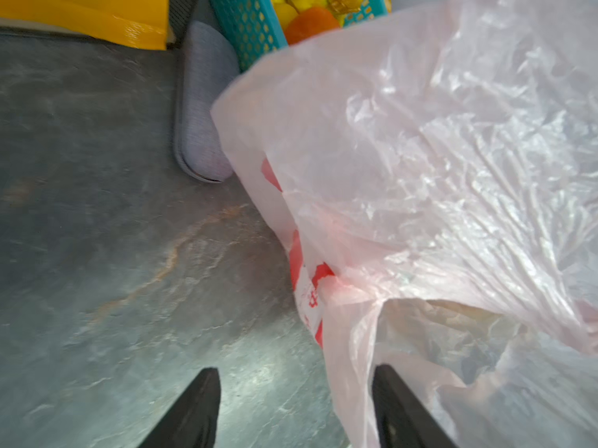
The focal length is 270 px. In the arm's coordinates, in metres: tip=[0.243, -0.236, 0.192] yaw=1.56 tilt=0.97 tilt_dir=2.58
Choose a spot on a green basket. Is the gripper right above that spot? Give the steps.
Green basket: at (248, 20)
Spot straight below the gripper: (161, 350)
Offset right in the image ≈ 0.023 m
Offset up in the image ≈ 0.294 m
Image right, in the arm's axes = (cos(yaw), sin(yaw)) = (cos(1.56), sin(1.56)) = (0.011, 1.000)
Image up, in the arm's axes = (-sin(yaw), cos(yaw)) = (-1.000, 0.011)
Move = offset right · image right + offset up · image up = 0.023 · (0.011, 1.000) + 0.294 · (-1.000, 0.011) = (-0.294, 0.026) m
Target = tip + move = (0.243, -0.236) + (-0.294, 0.026) = (-0.051, -0.210) m
Distance to move = √((-0.294)² + 0.026²) = 0.295 m
Lined up (within 0.02 m)? 0.295 ≥ 0.02, so no
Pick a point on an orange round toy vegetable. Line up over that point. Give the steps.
Orange round toy vegetable: at (316, 20)
Spot straight below the gripper: (161, 350)
Offset right in the image ≈ 0.086 m
Offset up in the image ≈ 0.311 m
Image right, in the arm's axes = (cos(yaw), sin(yaw)) = (cos(1.56), sin(1.56)) = (0.011, 1.000)
Image up, in the arm's axes = (-sin(yaw), cos(yaw)) = (-1.000, 0.011)
Move = offset right · image right + offset up · image up = 0.086 · (0.011, 1.000) + 0.311 · (-1.000, 0.011) = (-0.310, 0.089) m
Target = tip + move = (0.243, -0.236) + (-0.310, 0.089) = (-0.067, -0.147) m
Distance to move = √((-0.310)² + 0.089²) = 0.323 m
Lined up to begin with (within 0.02 m)? 0.323 ≥ 0.02, so no
